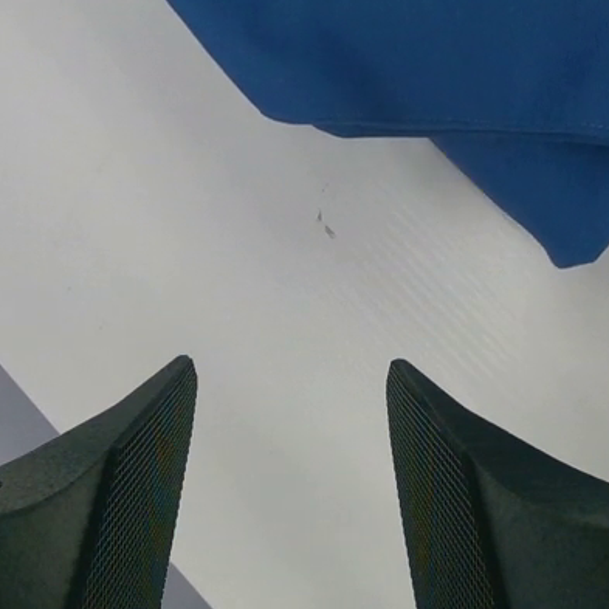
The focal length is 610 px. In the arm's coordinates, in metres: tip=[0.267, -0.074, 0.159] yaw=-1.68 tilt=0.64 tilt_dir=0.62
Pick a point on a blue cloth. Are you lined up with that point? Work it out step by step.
Blue cloth: pixel (572, 47)
Spot straight below the gripper: (439, 214)
Error right in the picture: about 0.047 m
Error up in the picture: about 0.073 m
Picture right, in the arm's axes = (cos(yaw), sin(yaw)) = (cos(-1.68), sin(-1.68)) = (-0.109, -0.994)
Picture up, in the arm's axes = (-sin(yaw), cos(yaw)) = (0.994, -0.109)
Move = error right * picture right + error up * picture up = 0.047 * (-0.109, -0.994) + 0.073 * (0.994, -0.109) = (0.067, -0.055) m
Target = tip + move = (0.267, -0.074) + (0.067, -0.055) = (0.334, -0.129) m
Distance to move = sqrt(0.067^2 + (-0.055)^2) = 0.087 m
Lined up (within 0.02 m)? 0.087 >= 0.02, so no
